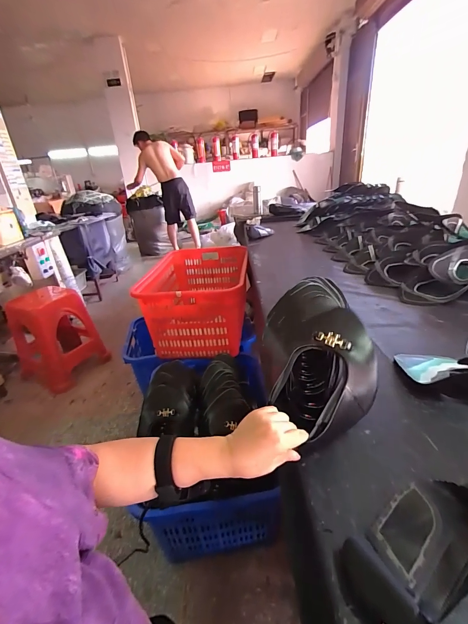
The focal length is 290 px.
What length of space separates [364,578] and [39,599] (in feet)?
0.92

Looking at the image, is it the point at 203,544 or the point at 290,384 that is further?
the point at 203,544

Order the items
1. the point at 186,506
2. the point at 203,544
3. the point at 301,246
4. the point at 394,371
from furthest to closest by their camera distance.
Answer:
the point at 301,246 > the point at 203,544 > the point at 186,506 > the point at 394,371

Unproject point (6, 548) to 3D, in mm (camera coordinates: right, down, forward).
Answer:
(-144, 150, 186)

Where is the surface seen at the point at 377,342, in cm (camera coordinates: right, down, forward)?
(32.1, 6.8, 65.3)

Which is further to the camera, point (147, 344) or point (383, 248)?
point (147, 344)

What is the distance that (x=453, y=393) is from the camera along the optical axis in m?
0.48

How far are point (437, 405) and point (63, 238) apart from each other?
8.635 feet

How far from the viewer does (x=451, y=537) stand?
1.046 ft

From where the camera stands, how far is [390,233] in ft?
3.89

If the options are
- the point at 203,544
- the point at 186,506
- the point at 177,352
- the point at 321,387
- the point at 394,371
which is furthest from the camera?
the point at 177,352

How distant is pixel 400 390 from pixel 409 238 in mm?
792

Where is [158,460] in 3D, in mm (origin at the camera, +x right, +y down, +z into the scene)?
(-93, 181, 357)

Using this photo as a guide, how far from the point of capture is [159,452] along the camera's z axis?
0.36 metres

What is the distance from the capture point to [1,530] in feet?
0.62

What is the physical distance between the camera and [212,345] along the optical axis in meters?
1.23

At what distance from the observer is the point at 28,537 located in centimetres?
20.4

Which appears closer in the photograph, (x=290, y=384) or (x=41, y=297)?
(x=290, y=384)

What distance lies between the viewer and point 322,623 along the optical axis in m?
0.75

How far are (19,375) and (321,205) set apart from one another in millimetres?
2153

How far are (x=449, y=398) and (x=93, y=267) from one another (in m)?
2.72

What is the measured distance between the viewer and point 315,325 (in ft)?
1.69

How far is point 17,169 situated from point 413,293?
274.9cm
